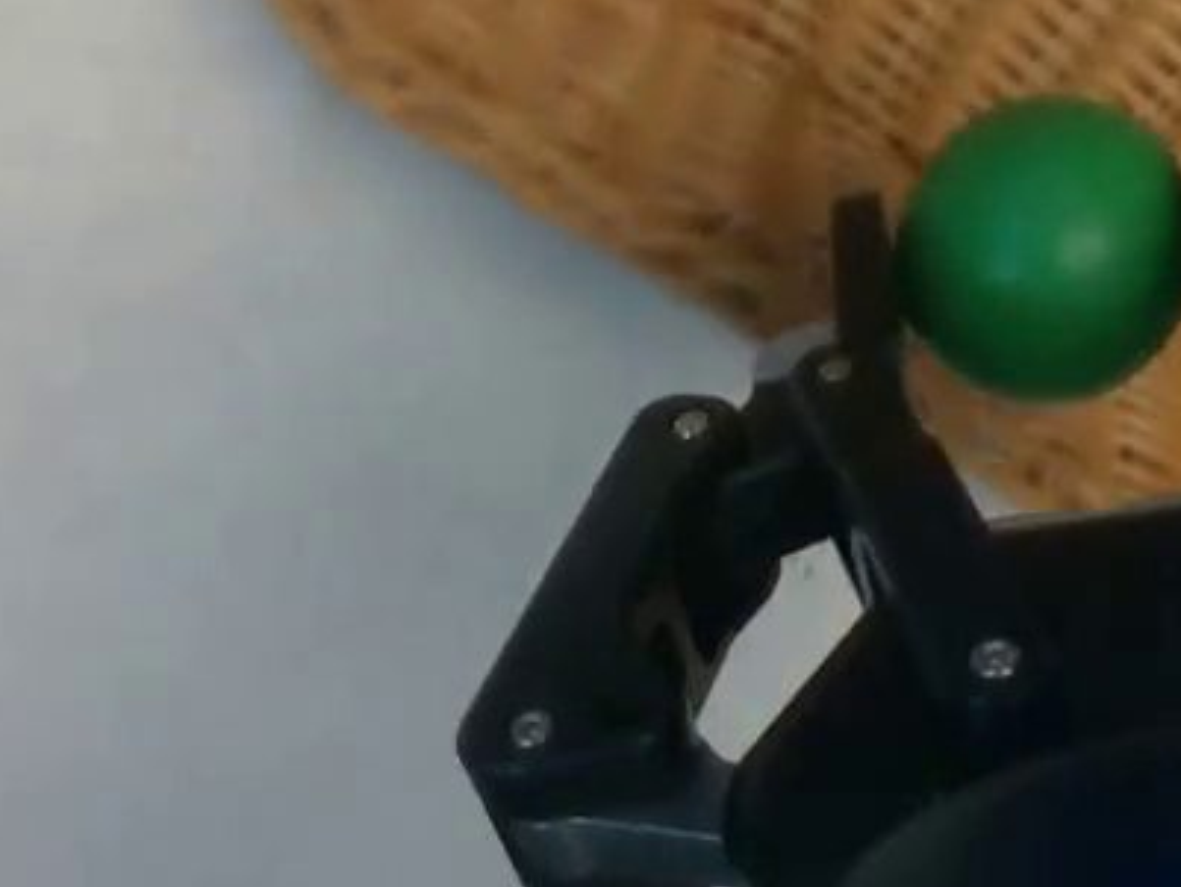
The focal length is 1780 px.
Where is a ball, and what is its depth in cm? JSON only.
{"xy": [1046, 249], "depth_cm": 20.6}
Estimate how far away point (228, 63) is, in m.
0.346
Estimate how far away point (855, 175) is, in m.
0.346
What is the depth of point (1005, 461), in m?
0.339
